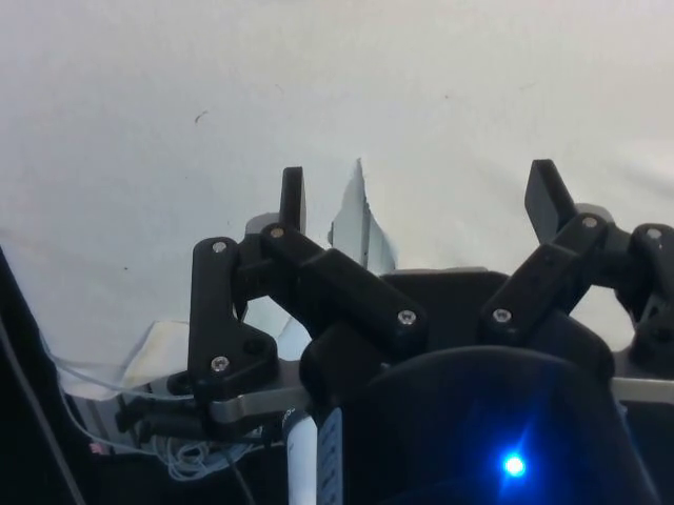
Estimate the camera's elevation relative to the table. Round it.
53 cm.
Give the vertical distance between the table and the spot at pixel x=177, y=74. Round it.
0 cm.
